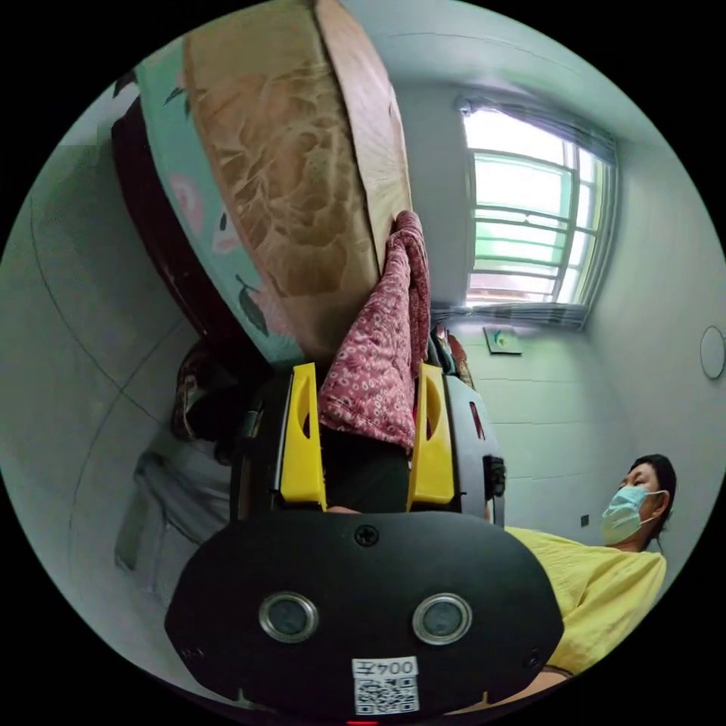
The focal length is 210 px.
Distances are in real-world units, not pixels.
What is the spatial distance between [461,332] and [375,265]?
2.718 m

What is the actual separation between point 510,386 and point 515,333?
2.994 feet

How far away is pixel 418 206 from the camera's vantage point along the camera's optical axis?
1826mm

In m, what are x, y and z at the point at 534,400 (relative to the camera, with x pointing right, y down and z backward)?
(1.857, 0.331, -1.902)

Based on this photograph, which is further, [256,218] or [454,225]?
[454,225]

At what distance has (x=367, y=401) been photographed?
292 mm

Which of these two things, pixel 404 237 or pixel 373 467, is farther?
pixel 404 237

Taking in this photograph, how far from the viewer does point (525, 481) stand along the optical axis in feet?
4.762

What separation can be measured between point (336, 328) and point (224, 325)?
0.423m

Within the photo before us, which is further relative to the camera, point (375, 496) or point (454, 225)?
point (454, 225)

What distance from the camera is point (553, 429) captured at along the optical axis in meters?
1.637

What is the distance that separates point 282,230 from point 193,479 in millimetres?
712

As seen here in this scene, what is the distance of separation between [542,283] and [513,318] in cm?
67.8

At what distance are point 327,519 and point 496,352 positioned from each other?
287.9 centimetres

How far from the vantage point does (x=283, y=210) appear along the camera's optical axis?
210 millimetres

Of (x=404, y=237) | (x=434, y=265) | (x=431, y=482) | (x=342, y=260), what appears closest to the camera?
(x=431, y=482)

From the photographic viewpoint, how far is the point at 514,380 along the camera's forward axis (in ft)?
6.939

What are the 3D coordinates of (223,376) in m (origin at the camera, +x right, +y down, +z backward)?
(-0.475, 0.020, -0.623)

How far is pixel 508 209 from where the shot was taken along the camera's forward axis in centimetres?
160.6

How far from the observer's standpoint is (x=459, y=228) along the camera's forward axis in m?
1.918

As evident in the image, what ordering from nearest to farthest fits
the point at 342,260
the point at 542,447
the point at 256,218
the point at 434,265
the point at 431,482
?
the point at 431,482
the point at 256,218
the point at 342,260
the point at 542,447
the point at 434,265

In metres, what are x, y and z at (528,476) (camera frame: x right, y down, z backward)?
(1.491, 0.974, -1.469)

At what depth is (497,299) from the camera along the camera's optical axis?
8.372 ft
